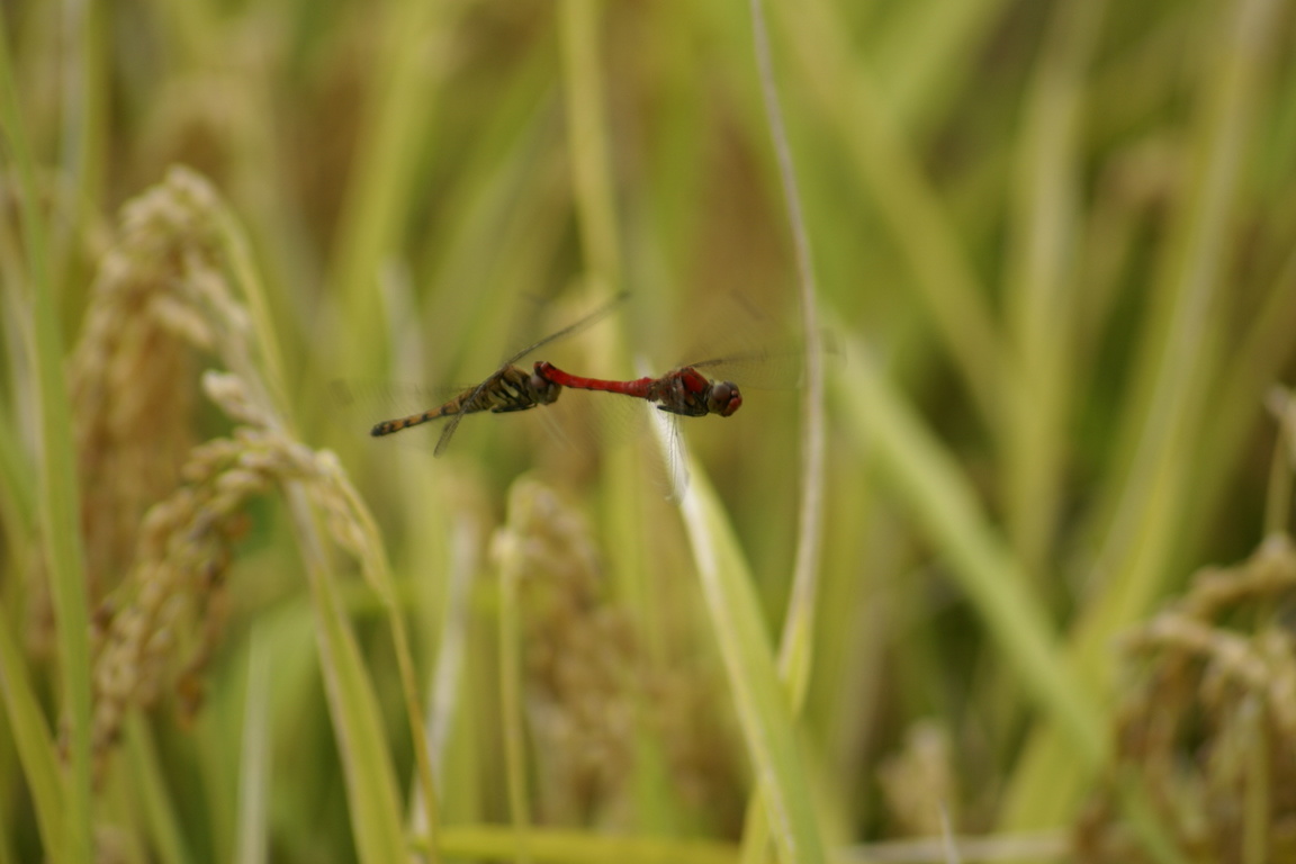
**Question:** More than 43 centimeters between the camera and the mating dragonfly pair?
**Answer:** No

**Question:** Please compute the straight-line distance between the spot at pixel <583, 727> and the mating dragonfly pair at <551, 383>.
**Answer:** 8.7 centimeters

**Question:** Compute the norm of the vector from the spot at pixel <127, 413> to the spot at pixel <531, 504>.
**Answer:** 8.7 centimeters

**Question:** Has the spot at pixel <583, 606> got more than 16 centimeters of space between it and the camera?
**Answer:** Yes

